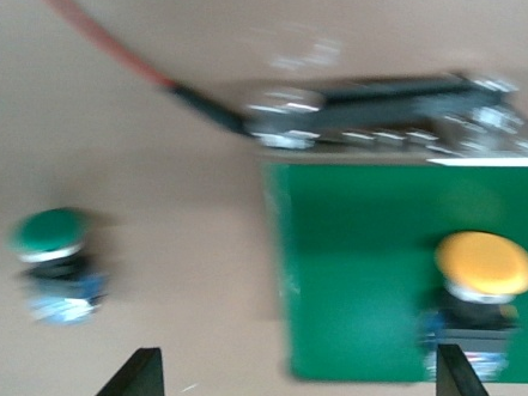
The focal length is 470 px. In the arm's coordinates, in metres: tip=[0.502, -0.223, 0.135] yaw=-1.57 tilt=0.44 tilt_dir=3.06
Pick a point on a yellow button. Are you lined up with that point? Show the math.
Yellow button: pixel (484, 262)
Spot straight below the gripper: (315, 226)
Gap right in the image: about 0.081 m
Gap up in the image: about -0.010 m
Image right, in the arm's axes = (cos(yaw), sin(yaw)) = (cos(-1.57), sin(-1.57)) = (0.001, -1.000)
Image up, in the arm's axes = (-sin(yaw), cos(yaw)) = (1.000, 0.001)
Move = gap right * image right + gap up * image up = 0.081 * (0.001, -1.000) + (-0.010) * (1.000, 0.001) = (-0.010, -0.081) m
New position = tip + move = (0.502, -0.223) + (-0.010, -0.081) = (0.492, -0.304) m
Length of the move = sqrt((-0.010)^2 + (-0.081)^2) = 0.082 m
Lined up (within 0.02 m)? 0.082 >= 0.02, so no
